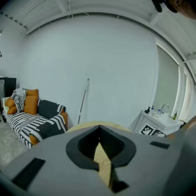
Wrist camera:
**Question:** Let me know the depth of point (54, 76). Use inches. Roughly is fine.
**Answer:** Roughly 33 in

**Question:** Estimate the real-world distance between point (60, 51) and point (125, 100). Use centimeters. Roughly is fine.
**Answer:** Roughly 139 cm

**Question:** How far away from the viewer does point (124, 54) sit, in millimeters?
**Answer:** Roughly 729 mm

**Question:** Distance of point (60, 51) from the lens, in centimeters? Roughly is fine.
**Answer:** Roughly 75 cm

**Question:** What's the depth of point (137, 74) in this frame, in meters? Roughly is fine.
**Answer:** Roughly 0.77 m

